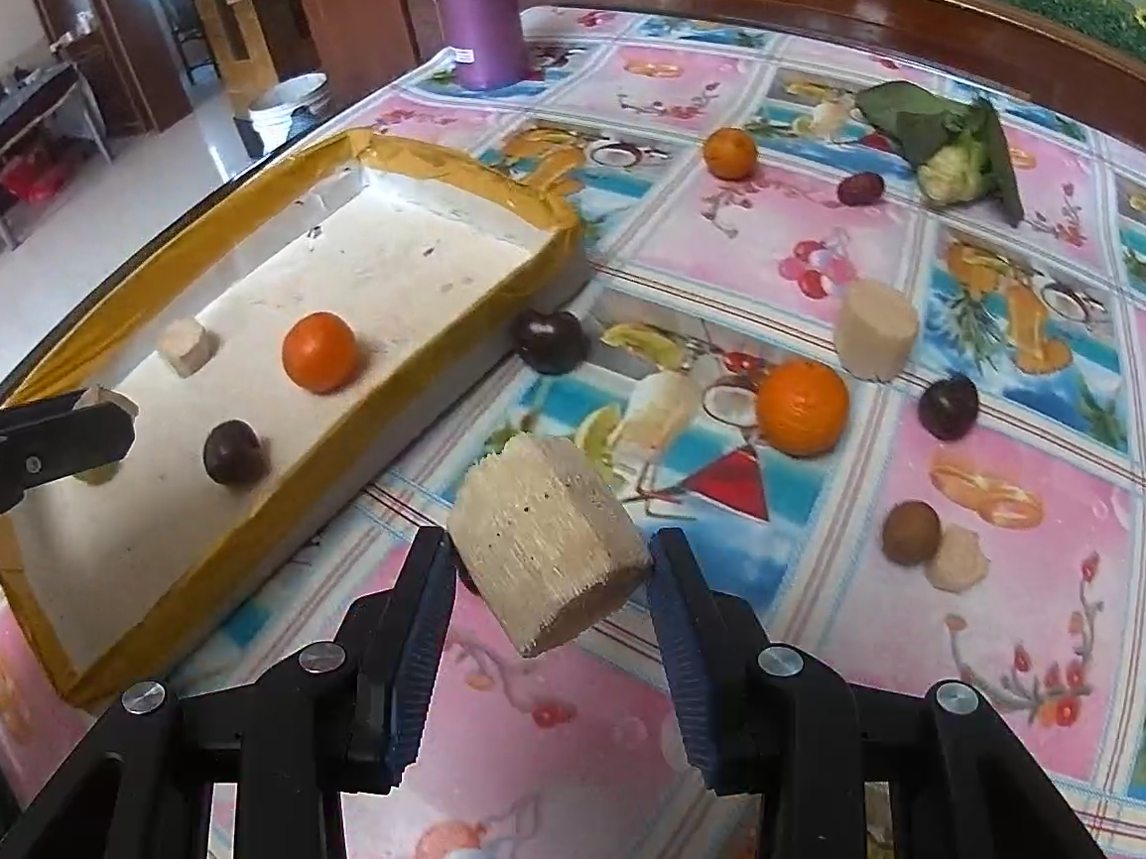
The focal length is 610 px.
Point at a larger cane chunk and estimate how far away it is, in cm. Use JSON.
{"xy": [548, 555], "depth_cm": 10.3}
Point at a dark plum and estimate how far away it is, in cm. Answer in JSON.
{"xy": [236, 452], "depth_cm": 22.1}
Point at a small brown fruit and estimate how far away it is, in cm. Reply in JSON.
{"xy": [914, 530], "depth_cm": 16.5}
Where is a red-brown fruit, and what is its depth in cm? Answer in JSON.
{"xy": [862, 186], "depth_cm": 29.7}
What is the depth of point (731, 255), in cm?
28.7
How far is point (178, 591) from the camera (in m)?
0.166
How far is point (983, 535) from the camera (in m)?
0.175
